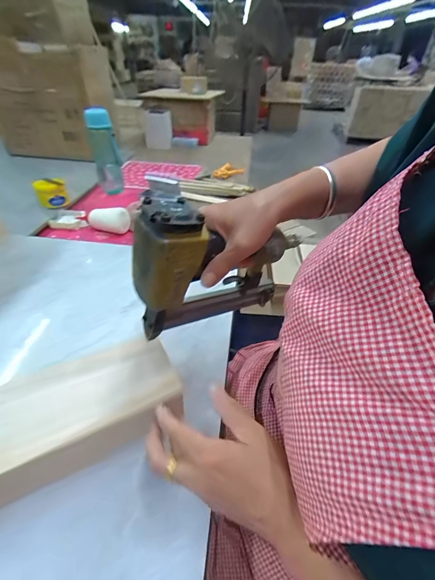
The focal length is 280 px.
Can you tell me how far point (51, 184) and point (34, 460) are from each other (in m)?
0.75

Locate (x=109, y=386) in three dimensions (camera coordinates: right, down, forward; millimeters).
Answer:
(-122, 109, 319)

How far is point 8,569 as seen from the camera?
250 millimetres

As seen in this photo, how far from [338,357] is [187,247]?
0.506ft

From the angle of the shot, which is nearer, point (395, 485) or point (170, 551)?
point (395, 485)

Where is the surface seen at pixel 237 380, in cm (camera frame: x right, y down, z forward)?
(3.0, 13.5, 42.1)

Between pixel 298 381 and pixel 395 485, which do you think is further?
pixel 298 381

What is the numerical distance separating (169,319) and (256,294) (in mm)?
149

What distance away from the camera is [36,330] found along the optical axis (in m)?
0.46

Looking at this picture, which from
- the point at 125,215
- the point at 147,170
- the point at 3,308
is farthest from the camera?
the point at 147,170

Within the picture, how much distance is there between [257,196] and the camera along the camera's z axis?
311 mm

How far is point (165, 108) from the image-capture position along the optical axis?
4.419 feet

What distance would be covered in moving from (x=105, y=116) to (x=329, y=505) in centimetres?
97.2

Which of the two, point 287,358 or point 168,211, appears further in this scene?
point 168,211

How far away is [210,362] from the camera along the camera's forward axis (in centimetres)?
42.4

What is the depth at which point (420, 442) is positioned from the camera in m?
0.13

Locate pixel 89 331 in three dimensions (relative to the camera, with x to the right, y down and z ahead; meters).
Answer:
(-0.211, 0.068, 0.466)

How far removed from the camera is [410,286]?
15.4 cm

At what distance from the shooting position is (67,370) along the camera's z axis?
0.34 meters

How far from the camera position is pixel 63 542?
0.26 metres

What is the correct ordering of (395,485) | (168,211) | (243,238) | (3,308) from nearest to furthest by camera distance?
(395,485), (168,211), (243,238), (3,308)

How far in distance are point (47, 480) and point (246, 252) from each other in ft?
1.03

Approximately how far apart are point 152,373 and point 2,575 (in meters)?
0.21
